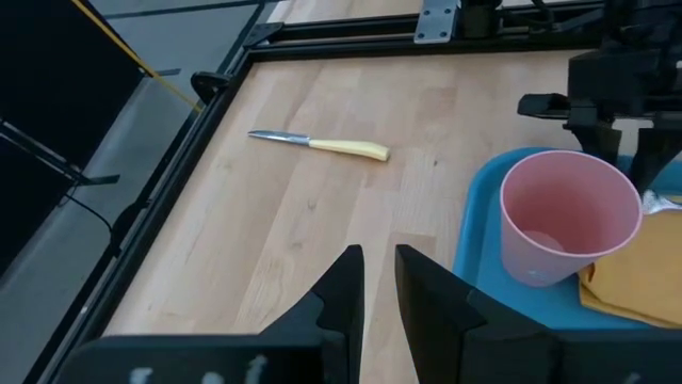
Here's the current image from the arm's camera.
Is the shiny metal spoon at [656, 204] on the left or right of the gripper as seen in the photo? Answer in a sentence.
Relative to the gripper, the shiny metal spoon at [656, 204] is on the right.
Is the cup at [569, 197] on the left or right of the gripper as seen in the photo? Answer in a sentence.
Relative to the gripper, the cup at [569, 197] is on the right.
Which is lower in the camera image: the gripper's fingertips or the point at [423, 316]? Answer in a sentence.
In the camera image, the point at [423, 316] appears lower than the gripper's fingertips.
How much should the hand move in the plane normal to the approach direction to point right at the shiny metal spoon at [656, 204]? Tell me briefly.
You'd move 26.3 centimetres to the right and 5.4 centimetres down.
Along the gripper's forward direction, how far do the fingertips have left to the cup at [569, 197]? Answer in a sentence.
Depth-wise, along the approach, the cup at [569, 197] lies in front of the fingers by 15.2 centimetres.
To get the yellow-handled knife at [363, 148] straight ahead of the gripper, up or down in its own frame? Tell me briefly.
It's down.
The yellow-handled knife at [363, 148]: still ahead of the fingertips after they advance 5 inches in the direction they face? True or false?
True
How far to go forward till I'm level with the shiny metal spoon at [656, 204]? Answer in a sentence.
In the gripper's forward direction, the gap from the tips to the shiny metal spoon at [656, 204] measures 18.3 centimetres.
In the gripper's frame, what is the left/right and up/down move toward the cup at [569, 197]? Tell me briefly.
You'd move 16.4 centimetres to the right and 3.7 centimetres down.
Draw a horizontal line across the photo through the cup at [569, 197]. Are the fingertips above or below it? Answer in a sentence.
The fingertips appear below the cup at [569, 197] in the photo.
